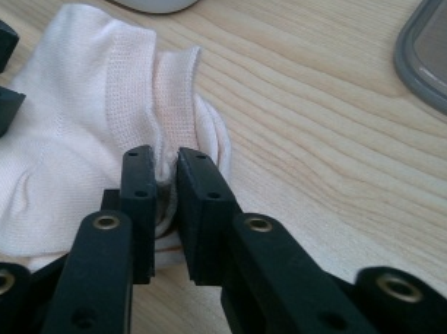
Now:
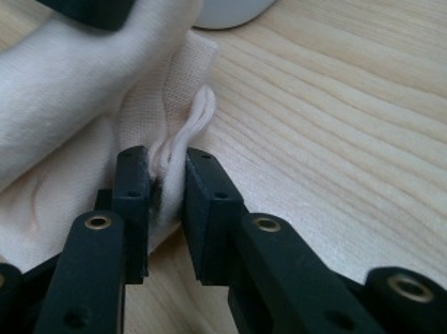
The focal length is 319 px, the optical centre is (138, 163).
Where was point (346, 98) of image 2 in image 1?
[261, 74]
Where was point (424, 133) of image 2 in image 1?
[318, 102]
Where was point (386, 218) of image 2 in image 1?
[286, 166]
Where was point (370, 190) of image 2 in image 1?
[276, 145]
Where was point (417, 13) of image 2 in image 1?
[317, 12]
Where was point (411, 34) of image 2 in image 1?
[312, 27]
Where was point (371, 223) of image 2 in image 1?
[275, 171]
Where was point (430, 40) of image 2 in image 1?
[325, 32]
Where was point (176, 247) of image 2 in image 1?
hidden
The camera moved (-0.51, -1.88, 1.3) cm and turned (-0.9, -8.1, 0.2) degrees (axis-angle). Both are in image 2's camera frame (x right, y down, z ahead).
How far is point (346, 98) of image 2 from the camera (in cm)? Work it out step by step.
In image 1: (261, 74)
Lens distortion: small
With the camera's turn undone = (261, 74) rotated by (0.9, 8.1, -0.2) degrees = (317, 62)
Disparity in y = 62 - 98 = -36 px
Pixels from centre = 62 - 163 = -101 px
Depth = (focal length * move down - pixels from centre * move ahead) / disparity = (319 * (-1.88) - (-101) * 1.3) / (-36) = (-599.72 - (-131.3)) / (-36) = -468.42 / (-36) = 13.0 cm
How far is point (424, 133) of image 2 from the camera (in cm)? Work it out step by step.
In image 1: (318, 102)
Lens distortion: small
With the camera's turn undone = (318, 102) rotated by (0.9, 8.1, -0.2) degrees = (384, 90)
Disparity in y = 90 - 133 = -43 px
Pixels from centre = 90 - 163 = -73 px
Depth = (focal length * move down - pixels from centre * move ahead) / disparity = (319 * (-1.88) - (-73) * 1.3) / (-43) = (-599.72 - (-94.9)) / (-43) = -504.82 / (-43) = 11.7 cm
